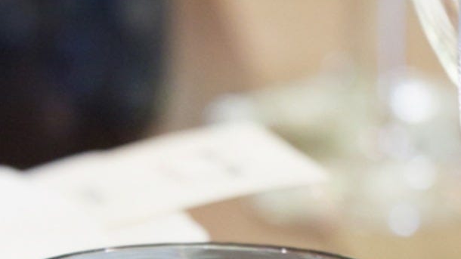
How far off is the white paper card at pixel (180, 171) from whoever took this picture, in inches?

27

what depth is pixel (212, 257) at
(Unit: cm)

54

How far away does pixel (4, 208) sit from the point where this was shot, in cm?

69

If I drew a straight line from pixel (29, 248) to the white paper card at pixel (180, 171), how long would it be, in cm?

6

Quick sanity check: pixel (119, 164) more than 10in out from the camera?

Yes

